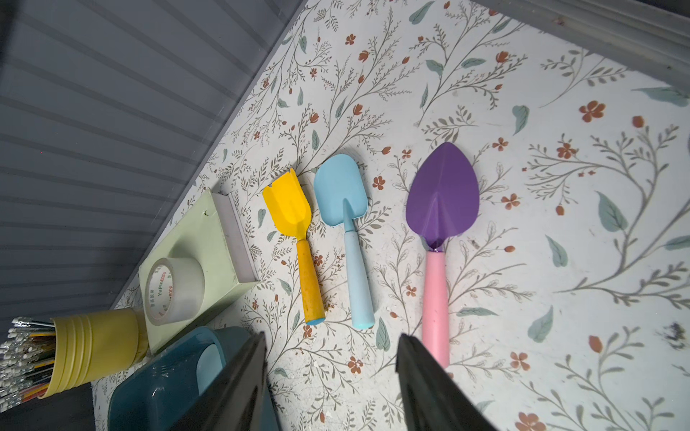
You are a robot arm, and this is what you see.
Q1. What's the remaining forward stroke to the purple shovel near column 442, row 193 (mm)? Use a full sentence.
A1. Looking down the gripper's axis, the fingertips are behind the purple shovel near column 442, row 193 by 163 mm.

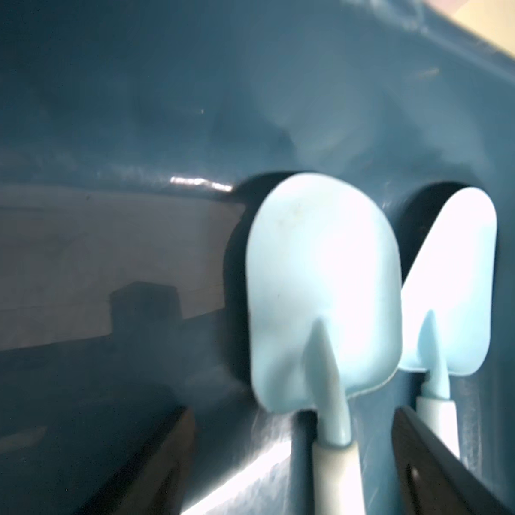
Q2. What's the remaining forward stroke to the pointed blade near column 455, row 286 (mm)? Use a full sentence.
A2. Looking down the gripper's axis, the fingertips are behind the pointed blade near column 455, row 286 by 67 mm.

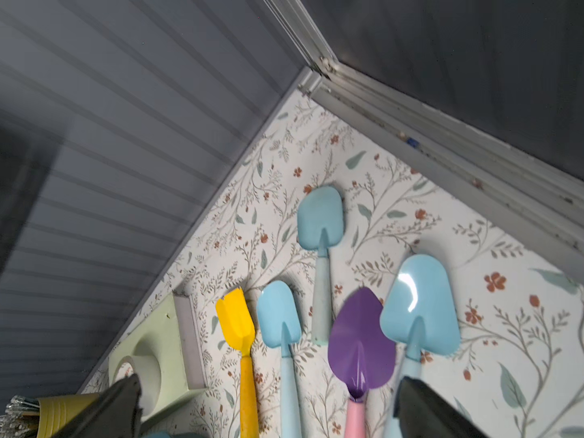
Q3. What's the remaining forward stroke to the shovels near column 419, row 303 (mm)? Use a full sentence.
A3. Looking down the gripper's axis, the fingertips are behind the shovels near column 419, row 303 by 167 mm.

